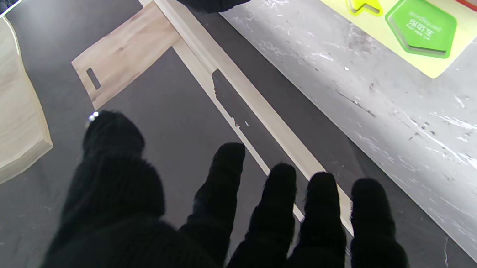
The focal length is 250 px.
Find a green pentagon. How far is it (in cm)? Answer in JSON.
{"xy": [422, 26], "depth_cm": 16.2}
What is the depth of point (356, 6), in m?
0.201
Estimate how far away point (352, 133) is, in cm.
43.8
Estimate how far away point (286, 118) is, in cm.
52.8
